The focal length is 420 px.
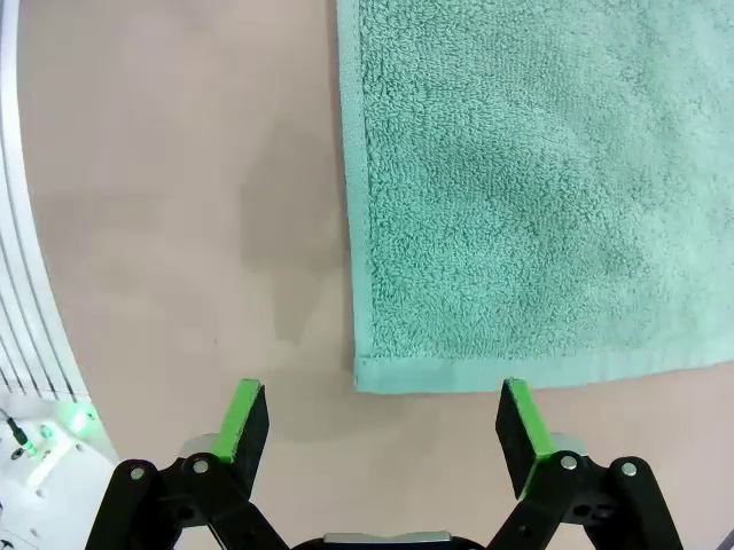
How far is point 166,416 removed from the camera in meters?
0.18

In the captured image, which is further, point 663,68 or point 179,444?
point 179,444

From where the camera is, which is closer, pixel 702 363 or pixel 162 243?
pixel 162 243

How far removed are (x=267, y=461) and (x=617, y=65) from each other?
0.772 ft

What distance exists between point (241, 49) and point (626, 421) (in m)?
0.25

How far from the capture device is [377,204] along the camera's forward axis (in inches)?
5.64

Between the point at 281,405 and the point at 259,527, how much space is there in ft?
0.34

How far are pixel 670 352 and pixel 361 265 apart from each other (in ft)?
0.54

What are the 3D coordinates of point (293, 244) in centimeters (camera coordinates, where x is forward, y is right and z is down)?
(14.9, -2.7, -1.4)

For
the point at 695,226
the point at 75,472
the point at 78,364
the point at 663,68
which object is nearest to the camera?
the point at 663,68

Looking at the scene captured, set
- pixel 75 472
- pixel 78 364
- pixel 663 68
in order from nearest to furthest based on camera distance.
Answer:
1. pixel 663 68
2. pixel 78 364
3. pixel 75 472

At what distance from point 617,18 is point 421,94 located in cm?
8.6

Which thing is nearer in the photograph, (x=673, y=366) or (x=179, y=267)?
(x=179, y=267)

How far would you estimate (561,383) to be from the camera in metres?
0.18

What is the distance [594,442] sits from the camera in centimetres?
19.4

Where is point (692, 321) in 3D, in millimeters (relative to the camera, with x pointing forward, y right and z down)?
(165, 164, 19)

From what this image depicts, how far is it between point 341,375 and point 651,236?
0.15m

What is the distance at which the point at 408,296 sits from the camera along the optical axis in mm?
157

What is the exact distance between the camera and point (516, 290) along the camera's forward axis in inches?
6.17

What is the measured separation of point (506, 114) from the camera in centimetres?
13.1

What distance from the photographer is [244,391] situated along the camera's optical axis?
11.9cm

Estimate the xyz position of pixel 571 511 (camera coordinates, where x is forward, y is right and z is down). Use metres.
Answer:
(0.084, 0.051, 0.057)

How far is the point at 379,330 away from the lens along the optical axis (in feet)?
0.53
